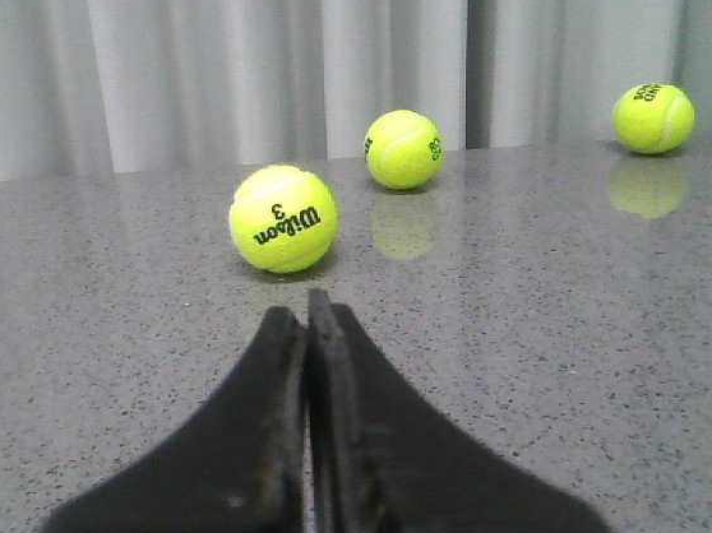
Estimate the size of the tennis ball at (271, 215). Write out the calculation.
Physical size ≈ 6.5 cm
Edges: (232, 201), (332, 237)
Apparent size = √((332 - 232)² + (237 - 201)²) = 106 px
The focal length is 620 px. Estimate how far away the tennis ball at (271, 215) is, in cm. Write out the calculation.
Depth = focal length × physical size / apparent size = 620 × 6.5 / 106 = 38.0 cm
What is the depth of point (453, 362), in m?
0.291
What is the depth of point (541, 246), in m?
0.409
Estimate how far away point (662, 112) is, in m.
0.558
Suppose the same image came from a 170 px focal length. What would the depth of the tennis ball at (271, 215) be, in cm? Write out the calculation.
Depth = focal length × physical size / apparent size = 170 × 6.5 / 106 = 10.4 cm
